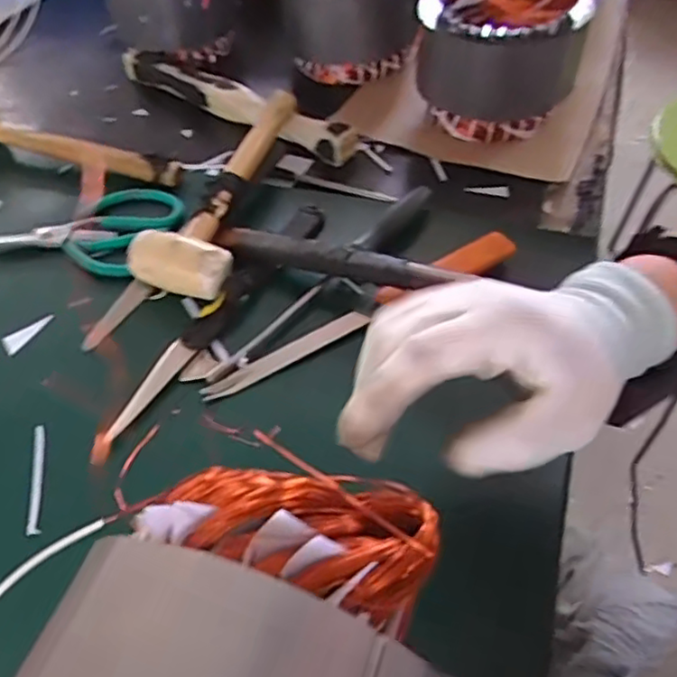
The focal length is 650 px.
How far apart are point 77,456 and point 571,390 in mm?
323

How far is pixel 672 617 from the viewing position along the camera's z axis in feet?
1.675

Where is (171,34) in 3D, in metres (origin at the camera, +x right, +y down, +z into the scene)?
(-0.201, -0.363, 0.778)

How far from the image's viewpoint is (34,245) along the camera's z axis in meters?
0.570

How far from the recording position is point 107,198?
616 mm

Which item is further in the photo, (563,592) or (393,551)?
(563,592)

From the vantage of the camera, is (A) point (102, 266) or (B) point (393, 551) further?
(A) point (102, 266)

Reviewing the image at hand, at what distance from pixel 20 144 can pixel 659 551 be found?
1.198 metres

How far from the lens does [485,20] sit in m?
0.598

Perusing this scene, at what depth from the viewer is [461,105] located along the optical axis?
0.699 metres

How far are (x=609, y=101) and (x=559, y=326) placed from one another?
51.8 centimetres

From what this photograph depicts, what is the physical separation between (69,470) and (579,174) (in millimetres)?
516

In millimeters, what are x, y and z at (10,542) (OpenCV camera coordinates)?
(-210, 131, 401)

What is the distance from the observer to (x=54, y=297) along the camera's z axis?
0.533 m

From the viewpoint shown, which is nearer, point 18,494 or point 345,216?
point 18,494

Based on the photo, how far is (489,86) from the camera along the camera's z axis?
656 millimetres

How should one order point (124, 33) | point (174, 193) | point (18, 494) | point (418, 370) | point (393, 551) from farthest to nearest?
point (124, 33) → point (174, 193) → point (18, 494) → point (418, 370) → point (393, 551)

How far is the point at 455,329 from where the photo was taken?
26.9 cm

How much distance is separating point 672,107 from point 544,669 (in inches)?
43.56

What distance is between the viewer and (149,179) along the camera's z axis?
2.086ft

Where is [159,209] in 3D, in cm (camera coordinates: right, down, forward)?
(-16.8, -12.0, 60.4)

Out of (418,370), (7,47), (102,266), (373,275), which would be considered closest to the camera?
(418,370)

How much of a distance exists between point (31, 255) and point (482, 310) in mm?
444
